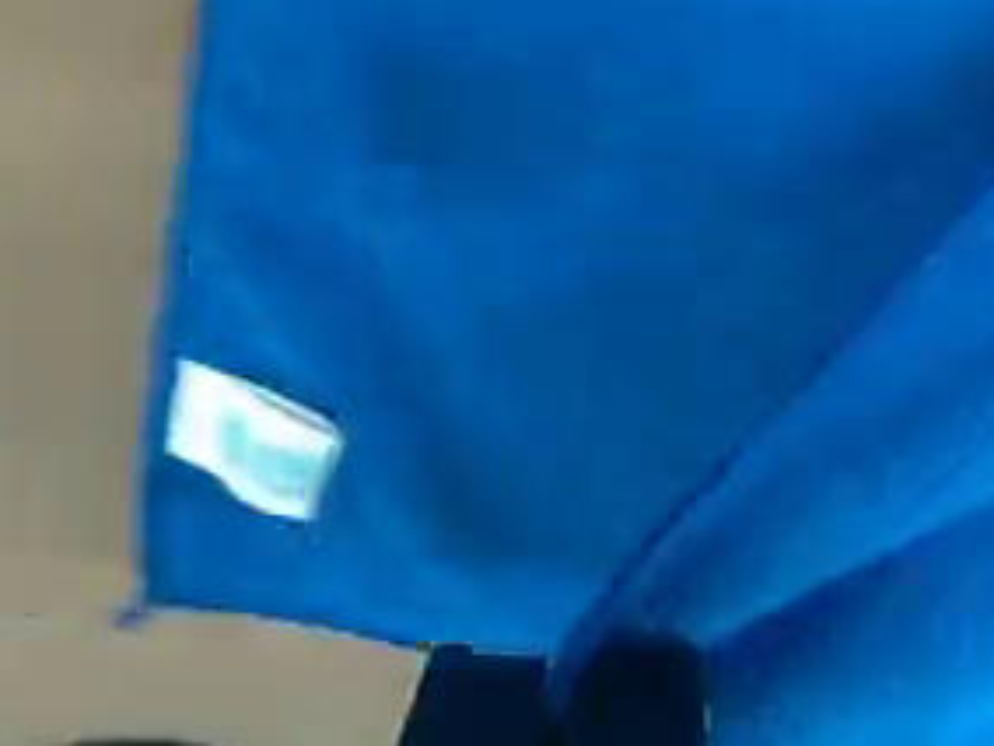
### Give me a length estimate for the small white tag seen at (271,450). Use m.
about 0.034 meters

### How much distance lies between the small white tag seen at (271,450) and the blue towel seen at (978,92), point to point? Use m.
about 0.155 meters

